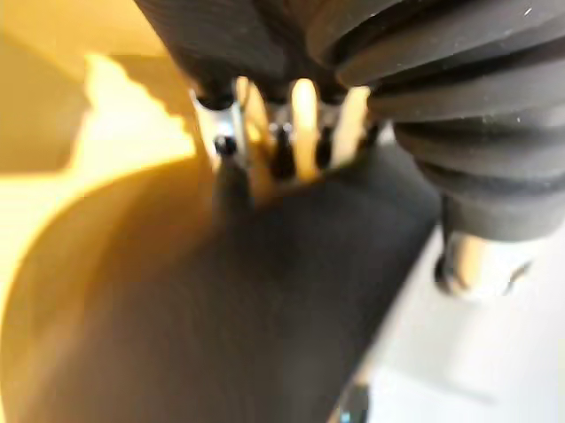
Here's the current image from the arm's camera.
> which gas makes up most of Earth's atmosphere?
Nitrogen
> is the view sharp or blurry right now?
Most of it is blurry, especially the lower part.
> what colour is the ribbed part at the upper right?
It's black or very dark grey.
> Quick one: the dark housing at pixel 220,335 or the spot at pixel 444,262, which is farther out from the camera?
spot at pixel 444,262
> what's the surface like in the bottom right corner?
It's a plain, pale white or light grey surface.
